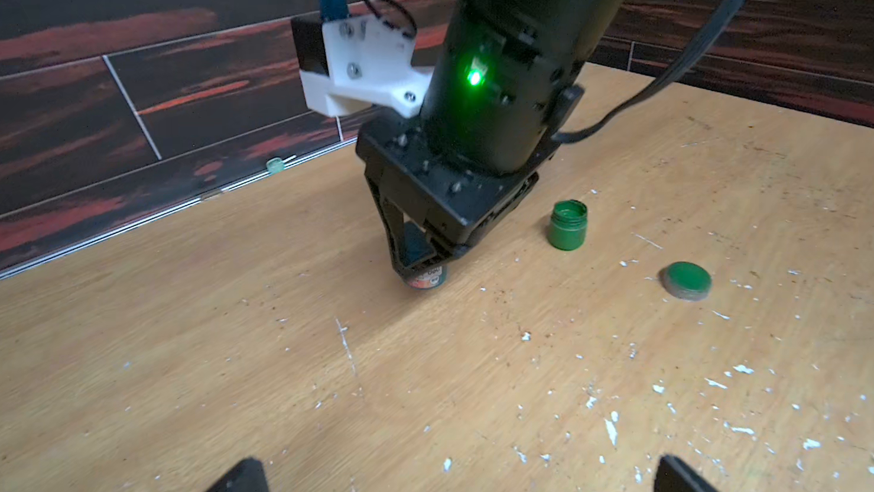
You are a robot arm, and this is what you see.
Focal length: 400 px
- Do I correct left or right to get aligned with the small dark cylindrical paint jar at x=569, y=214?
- Hmm, right.
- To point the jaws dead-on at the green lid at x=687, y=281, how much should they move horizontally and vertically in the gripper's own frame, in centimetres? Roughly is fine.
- To center the green lid at x=687, y=281 on the tool axis, the gripper moves 19 cm right and 7 cm down.
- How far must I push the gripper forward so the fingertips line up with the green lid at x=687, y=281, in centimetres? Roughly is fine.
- About 21 cm, forward only.
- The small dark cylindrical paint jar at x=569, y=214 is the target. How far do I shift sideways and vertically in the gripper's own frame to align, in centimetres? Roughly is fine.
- Move the gripper 11 cm right and 5 cm down.
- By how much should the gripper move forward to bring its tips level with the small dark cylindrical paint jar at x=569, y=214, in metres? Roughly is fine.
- 0.27 m.
